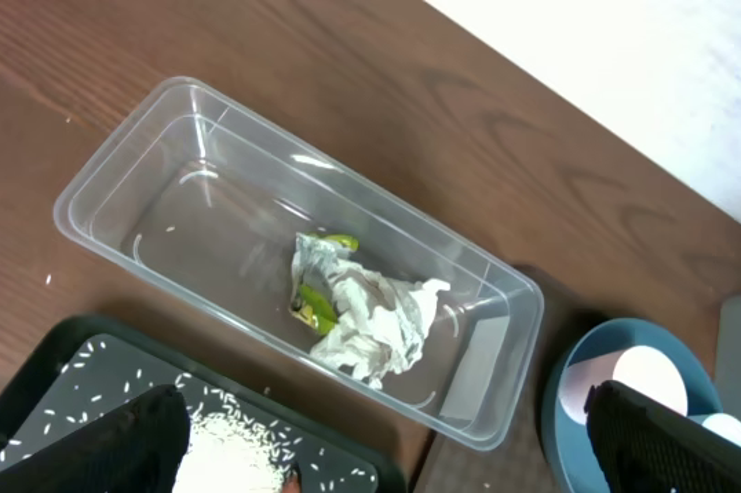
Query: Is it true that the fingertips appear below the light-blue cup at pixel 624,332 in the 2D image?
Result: Yes.
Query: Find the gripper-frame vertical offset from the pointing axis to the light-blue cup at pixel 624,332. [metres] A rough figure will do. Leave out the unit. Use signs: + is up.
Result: -0.20
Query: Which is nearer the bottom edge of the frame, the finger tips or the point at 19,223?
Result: The finger tips.
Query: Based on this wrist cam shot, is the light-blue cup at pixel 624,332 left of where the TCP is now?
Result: No.
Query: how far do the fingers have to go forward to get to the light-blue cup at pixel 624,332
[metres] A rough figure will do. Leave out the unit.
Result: 0.29
